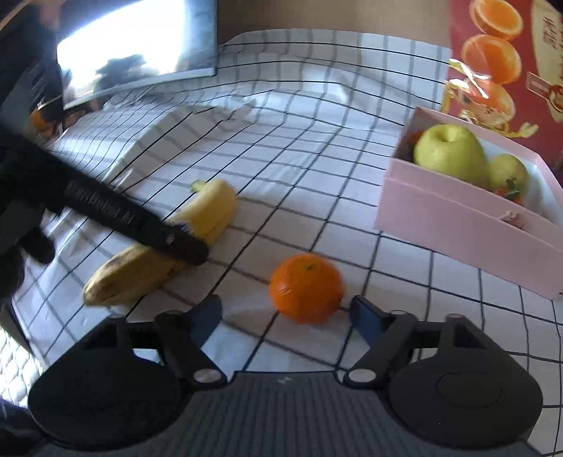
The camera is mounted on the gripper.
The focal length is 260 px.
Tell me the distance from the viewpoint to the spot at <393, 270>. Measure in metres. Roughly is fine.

0.18 m.

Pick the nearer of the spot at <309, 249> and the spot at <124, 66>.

The spot at <309, 249>.

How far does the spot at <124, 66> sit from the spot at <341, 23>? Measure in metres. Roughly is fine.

0.47 m.

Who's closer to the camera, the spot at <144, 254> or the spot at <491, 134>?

The spot at <144, 254>.

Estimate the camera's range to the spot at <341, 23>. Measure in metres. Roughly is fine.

0.34 m.

